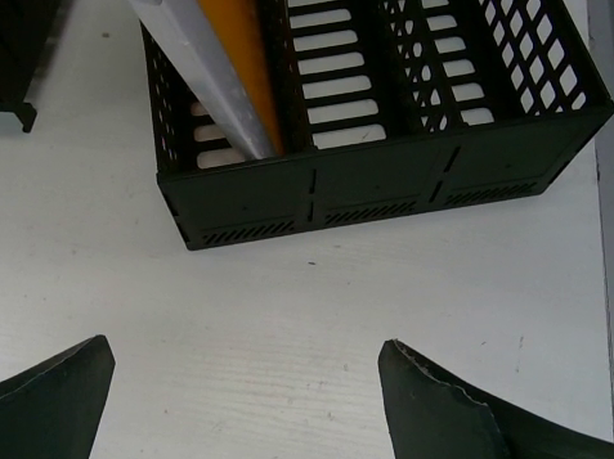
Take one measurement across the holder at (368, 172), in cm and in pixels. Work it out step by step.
Real span ≈ 25.4 cm
Opposite edges: (152, 126), (590, 56)
Span in the image = √((590 − 152)² + (126 − 56)²) = 444 px
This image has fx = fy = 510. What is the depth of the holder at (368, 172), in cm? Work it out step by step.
Distance = focal length × real span / span in the image = 510 × 25.4 / 444 = 29.2 cm
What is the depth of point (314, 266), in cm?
34.0
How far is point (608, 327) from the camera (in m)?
0.319
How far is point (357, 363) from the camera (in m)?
0.317
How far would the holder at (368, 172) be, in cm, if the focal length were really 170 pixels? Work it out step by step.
Distance = focal length × real span / span in the image = 170 × 25.4 / 444 = 9.7 cm
